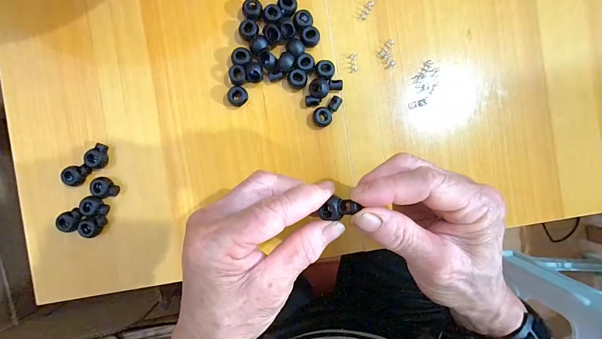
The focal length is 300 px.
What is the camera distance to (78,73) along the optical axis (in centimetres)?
26.9

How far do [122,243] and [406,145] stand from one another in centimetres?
27.4

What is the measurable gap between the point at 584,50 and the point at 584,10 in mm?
38

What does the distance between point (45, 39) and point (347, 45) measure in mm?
269

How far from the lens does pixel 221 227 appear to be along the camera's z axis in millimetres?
157

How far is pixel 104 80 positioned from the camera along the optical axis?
27.0 cm

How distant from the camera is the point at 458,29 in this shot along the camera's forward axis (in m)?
0.285

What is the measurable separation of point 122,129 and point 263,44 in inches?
5.82

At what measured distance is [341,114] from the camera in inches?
10.99

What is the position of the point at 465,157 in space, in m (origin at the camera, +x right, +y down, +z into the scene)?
(0.156, -0.011, 0.286)

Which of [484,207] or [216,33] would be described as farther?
[216,33]

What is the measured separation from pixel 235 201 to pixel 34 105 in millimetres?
227

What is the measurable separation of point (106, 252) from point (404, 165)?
26.2 centimetres

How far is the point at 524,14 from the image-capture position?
0.287 metres

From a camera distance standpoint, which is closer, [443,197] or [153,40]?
[443,197]

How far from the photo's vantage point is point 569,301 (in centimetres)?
59.3

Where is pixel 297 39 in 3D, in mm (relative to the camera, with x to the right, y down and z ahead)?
(-3, -114, 265)

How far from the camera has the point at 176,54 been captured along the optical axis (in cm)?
27.2

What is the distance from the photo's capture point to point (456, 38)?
11.21 inches

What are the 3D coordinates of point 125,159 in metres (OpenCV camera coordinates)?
(-0.158, -0.009, 0.272)
